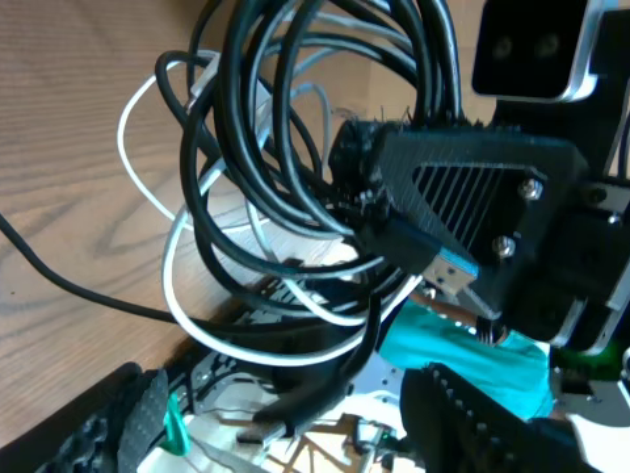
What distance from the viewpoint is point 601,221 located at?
0.148 m

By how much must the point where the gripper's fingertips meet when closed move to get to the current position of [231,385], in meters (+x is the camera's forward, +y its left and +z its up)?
(0.416, 0.094, -0.147)

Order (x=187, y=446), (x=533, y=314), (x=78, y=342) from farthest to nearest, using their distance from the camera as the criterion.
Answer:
(x=187, y=446), (x=78, y=342), (x=533, y=314)

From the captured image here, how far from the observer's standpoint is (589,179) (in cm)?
15.7

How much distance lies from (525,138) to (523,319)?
2.40 inches

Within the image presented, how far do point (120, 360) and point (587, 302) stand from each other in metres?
0.367

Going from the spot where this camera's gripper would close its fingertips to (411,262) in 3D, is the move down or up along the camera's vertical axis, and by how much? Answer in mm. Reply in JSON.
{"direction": "up", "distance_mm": 26}

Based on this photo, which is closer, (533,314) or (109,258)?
(533,314)

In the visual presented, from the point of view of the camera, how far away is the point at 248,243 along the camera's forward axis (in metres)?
0.558

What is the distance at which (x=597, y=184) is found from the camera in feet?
0.502

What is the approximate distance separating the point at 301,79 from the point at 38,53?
0.399 meters

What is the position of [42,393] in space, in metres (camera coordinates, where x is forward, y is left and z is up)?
(0.308, 0.208, -0.120)

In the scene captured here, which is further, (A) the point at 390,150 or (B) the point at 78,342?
(B) the point at 78,342

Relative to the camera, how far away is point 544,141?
5.74 inches

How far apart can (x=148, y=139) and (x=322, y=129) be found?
15.17 inches

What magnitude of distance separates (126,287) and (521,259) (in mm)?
326

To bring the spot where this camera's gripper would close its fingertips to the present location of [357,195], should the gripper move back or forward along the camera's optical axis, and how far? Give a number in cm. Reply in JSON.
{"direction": "forward", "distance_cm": 3.1}

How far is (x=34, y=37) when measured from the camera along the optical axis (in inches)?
10.05

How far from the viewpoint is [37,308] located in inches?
11.44

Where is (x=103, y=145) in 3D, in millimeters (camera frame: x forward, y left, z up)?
(318, 164, 71)

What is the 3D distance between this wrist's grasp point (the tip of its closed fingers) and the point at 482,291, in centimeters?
8.3

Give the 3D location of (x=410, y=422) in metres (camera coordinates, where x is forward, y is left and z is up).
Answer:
(0.099, -0.022, -0.043)

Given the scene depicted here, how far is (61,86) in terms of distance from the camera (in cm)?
27.8

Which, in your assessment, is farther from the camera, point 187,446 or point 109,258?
point 187,446

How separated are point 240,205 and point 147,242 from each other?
0.157 m

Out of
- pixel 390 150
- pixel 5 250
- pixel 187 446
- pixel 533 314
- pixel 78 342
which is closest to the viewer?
pixel 390 150

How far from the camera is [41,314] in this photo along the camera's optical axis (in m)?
0.295
